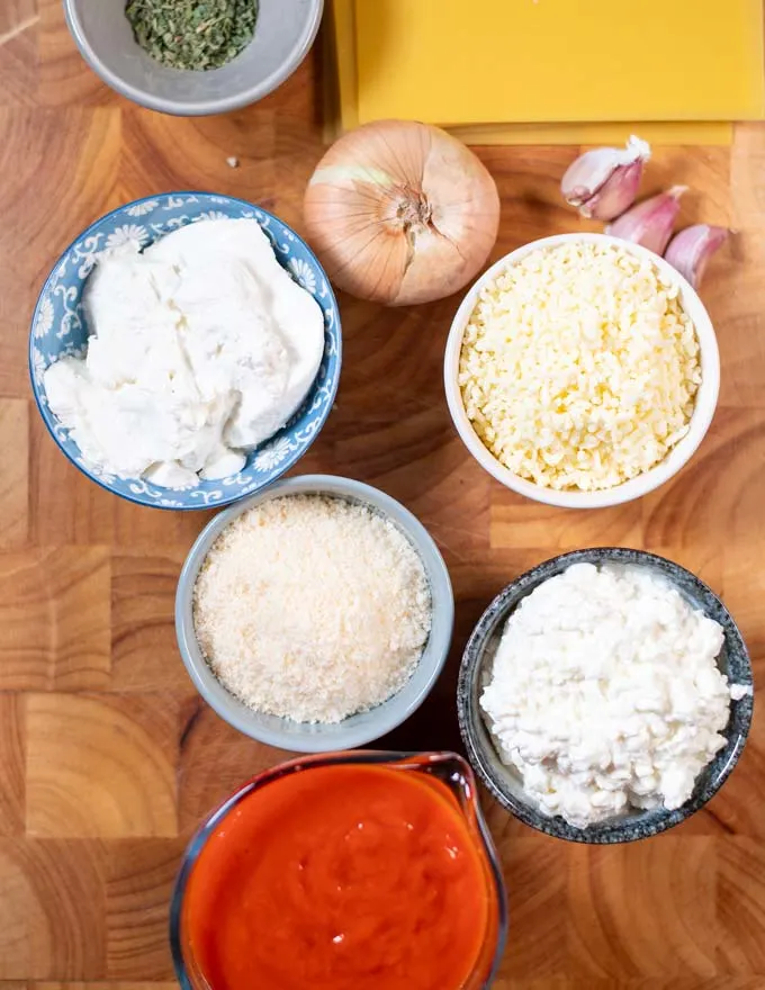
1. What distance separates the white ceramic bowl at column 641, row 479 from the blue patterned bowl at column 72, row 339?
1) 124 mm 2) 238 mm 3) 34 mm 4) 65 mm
2) 238 mm
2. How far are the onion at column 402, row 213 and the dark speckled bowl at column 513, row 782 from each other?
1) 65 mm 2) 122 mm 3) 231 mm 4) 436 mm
3) 231 mm
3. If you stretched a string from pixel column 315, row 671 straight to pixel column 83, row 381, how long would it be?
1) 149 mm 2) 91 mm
1) 149 mm
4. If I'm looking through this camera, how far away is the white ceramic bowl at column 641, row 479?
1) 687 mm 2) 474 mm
1) 687 mm
